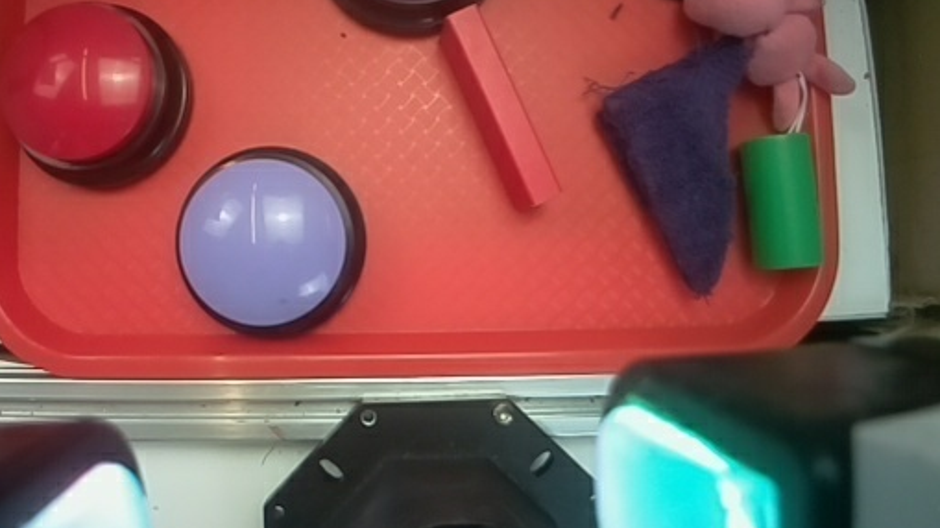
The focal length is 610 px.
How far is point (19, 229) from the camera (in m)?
0.286
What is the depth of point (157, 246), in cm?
28.7
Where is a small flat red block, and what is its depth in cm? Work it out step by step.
Position in the image: (499, 106)
Opposite edges: (453, 13), (540, 205)
Size in the image = √((540 - 453)² + (205 - 13)²) = 211 px
Physical size ≈ 9.0 cm
Depth = focal length × physical size / size in the image = 610 × 9.0 / 211 = 26.0 cm
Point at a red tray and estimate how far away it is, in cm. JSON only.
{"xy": [412, 294], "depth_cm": 28.7}
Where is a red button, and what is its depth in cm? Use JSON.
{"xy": [80, 84], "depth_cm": 25.6}
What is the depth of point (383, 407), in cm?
27.4
